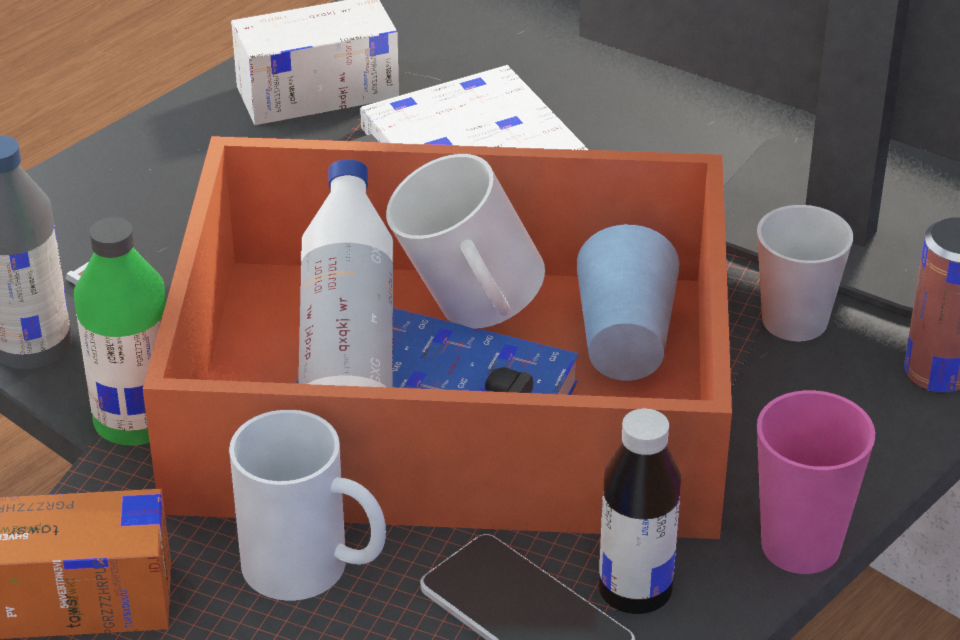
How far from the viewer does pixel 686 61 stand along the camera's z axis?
1.832 meters

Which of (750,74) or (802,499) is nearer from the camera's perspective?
(802,499)

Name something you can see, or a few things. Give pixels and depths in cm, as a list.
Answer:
- bottle (640, 517): 144.8 cm
- cup (627, 299): 165.1 cm

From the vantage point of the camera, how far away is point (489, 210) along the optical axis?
1.630 m

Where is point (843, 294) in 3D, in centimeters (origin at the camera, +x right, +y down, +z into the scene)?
(29.2, -2.0, 177.4)

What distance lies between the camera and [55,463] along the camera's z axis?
2.648 m

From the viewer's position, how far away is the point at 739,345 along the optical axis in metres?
1.724

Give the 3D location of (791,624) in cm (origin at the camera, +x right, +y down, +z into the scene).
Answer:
(21.4, 20.9, 151.5)

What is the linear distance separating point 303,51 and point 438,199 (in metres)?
0.291

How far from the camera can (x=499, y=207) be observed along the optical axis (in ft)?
5.384

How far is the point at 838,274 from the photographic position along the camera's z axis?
1689mm

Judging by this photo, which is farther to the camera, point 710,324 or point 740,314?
point 740,314

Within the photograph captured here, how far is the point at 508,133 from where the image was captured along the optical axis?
6.261 feet

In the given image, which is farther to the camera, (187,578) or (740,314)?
(740,314)

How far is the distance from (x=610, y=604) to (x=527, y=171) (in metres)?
0.379

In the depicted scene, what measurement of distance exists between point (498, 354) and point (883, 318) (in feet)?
1.044

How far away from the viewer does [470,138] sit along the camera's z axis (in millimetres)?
1903

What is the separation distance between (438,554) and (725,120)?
591mm
